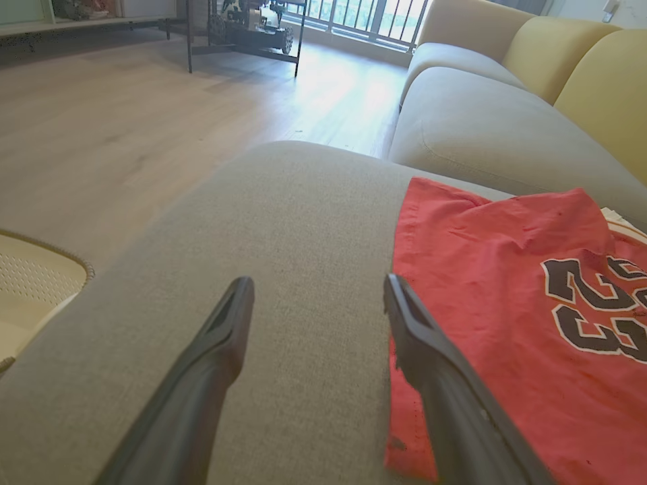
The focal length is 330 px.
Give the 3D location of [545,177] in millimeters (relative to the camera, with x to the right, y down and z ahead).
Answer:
(435, -128, 645)

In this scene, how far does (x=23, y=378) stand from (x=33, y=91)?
5.570 feet

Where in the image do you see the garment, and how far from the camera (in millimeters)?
[559, 337], 245 millimeters

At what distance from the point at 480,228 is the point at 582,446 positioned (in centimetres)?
19.4

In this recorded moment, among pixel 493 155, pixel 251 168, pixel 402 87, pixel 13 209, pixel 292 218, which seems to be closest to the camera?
pixel 292 218

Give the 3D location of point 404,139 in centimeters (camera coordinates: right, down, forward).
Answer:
(18.9, -24.2, 77.3)

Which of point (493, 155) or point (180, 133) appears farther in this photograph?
point (180, 133)

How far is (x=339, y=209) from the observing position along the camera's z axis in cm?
33.9

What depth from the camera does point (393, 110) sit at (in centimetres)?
203.8

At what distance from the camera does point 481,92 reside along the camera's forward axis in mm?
1086

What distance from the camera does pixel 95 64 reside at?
1688 mm

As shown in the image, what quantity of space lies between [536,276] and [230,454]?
0.884 ft

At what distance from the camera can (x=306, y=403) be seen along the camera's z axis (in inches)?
7.48

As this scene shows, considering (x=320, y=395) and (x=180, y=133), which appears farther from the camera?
(x=180, y=133)

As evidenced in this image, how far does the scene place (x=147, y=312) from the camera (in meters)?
0.221

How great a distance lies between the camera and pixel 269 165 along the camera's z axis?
0.410 metres

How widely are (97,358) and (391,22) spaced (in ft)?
12.949

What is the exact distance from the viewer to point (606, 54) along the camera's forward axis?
1126 millimetres
